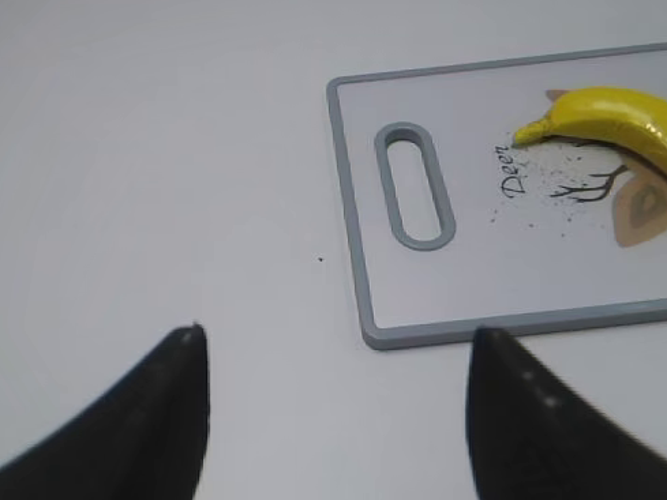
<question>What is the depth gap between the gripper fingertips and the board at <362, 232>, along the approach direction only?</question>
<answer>roughly 289 millimeters</answer>
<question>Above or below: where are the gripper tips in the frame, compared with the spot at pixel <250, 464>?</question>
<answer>above</answer>
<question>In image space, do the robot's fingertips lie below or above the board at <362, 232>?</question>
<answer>below</answer>
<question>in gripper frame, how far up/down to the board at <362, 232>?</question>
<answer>95 millimeters down</answer>
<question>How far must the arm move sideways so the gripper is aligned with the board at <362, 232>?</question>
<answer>20 millimeters to the right</answer>
